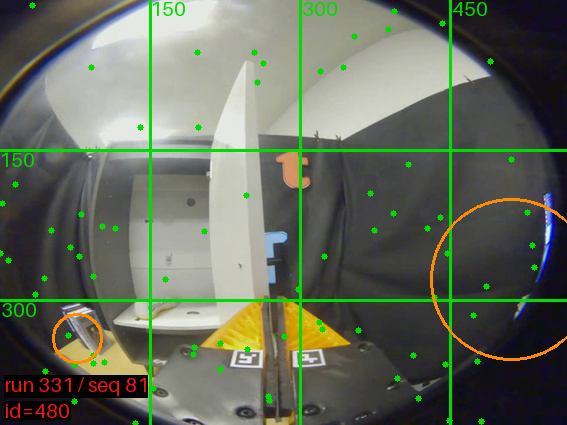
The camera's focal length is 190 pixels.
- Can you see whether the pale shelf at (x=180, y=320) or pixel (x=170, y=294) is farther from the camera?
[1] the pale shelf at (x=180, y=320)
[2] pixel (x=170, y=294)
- [2]
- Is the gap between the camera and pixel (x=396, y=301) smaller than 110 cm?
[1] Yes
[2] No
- [1]
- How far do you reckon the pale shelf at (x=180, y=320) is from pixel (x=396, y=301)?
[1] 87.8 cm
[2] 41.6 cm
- [1]
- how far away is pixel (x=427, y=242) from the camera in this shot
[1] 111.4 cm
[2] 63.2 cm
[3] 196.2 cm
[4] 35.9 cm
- [2]
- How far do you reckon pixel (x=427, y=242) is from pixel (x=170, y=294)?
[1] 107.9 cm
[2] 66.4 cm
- [1]
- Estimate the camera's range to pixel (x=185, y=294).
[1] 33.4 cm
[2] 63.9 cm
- [2]
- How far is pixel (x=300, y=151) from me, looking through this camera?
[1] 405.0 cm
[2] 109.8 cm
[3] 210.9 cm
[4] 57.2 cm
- [2]
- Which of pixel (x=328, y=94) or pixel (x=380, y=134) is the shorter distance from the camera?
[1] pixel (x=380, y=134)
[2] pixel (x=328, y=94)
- [1]
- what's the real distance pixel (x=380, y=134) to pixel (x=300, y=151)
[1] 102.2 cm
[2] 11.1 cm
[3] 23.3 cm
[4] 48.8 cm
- [4]
